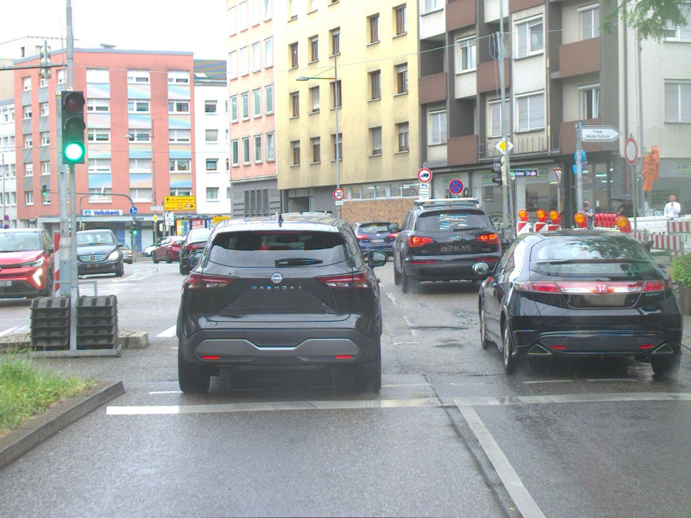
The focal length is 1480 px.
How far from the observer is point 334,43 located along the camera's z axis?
79843mm

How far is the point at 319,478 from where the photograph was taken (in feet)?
29.6

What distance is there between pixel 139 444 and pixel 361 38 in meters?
67.0

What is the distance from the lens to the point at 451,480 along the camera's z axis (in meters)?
9.02

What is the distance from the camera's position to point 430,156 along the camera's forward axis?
68.5m

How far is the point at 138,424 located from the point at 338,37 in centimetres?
6878

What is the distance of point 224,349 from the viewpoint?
40.7ft

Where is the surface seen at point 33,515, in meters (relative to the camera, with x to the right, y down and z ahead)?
(-1.64, 1.34, 7.77)

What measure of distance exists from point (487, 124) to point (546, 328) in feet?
169

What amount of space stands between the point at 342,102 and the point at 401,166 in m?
8.85

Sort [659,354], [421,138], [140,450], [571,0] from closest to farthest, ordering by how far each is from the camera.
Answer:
[140,450] < [659,354] < [571,0] < [421,138]

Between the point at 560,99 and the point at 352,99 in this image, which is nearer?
the point at 560,99

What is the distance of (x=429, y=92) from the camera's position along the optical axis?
6832 cm

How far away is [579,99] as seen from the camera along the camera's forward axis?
2231 inches

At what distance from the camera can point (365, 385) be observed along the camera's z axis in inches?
491

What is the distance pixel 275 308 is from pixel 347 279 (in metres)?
0.65

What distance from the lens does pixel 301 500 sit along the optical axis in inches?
325

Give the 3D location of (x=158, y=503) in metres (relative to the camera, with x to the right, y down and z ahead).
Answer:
(-1.03, 1.35, 8.18)

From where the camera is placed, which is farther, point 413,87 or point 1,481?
point 413,87

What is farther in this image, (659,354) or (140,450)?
(659,354)

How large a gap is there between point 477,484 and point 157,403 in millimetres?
4493

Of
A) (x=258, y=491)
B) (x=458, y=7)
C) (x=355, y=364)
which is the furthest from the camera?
(x=458, y=7)

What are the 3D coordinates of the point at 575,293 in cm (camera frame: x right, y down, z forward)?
(221, 33, 1425)
